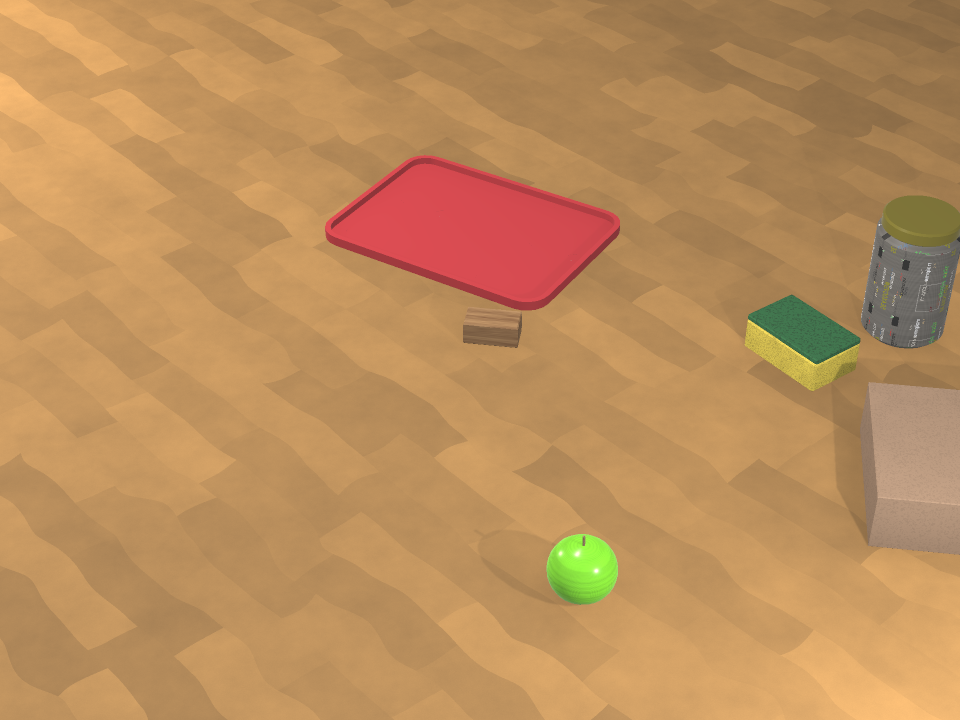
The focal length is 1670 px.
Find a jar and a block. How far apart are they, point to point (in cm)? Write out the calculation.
Jar: pixel (912, 271), depth ~ 168.1 cm
Block: pixel (492, 327), depth ~ 172.7 cm
Offset across the image ~ 42.6 cm
Depth offset = 172.7 - 168.1 = 4.6 cm
Straight-line distance = sqrt(offset across the image**2 + depth offset**2) = sqrt(42.6**2 + 4.6**2) = 42.8 cm
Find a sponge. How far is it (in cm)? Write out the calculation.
Pixel: (802, 342)
Opposite edges: (755, 311), (847, 372)
Size in pixels = sqrt((847 - 755)**2 + (372 - 311)**2) = 110 px
Actual size ~ 11.2 cm
Distance from the camera = focal length * actual size / size in pixels = 1670 * 11.2 / 110 = 170.0 cm
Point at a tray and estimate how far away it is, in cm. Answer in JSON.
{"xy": [474, 231], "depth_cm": 191.4}
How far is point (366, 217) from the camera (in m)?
1.94
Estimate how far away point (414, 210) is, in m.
1.95
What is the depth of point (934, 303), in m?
1.71
